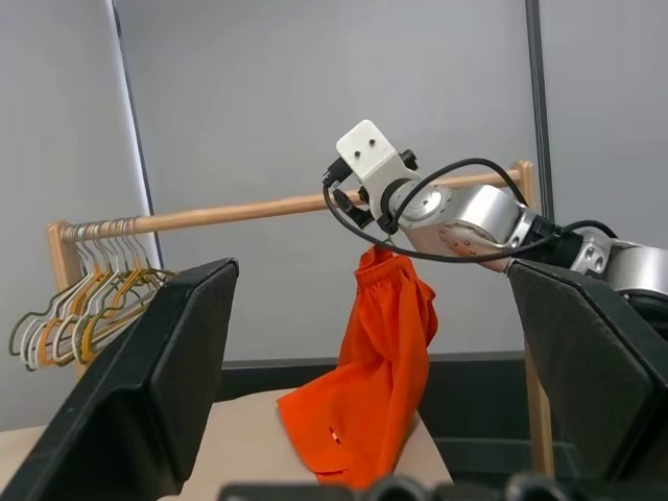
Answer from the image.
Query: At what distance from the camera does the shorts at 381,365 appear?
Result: 56.6 cm
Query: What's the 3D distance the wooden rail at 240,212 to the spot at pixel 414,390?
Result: 38.5 cm
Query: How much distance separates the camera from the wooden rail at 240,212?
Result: 66.6 cm
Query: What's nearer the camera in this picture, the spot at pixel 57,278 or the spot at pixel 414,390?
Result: the spot at pixel 414,390
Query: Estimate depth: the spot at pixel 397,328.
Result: 51.8 cm
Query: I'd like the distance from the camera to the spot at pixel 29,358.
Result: 54.2 cm
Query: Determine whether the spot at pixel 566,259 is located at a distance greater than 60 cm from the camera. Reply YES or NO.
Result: NO
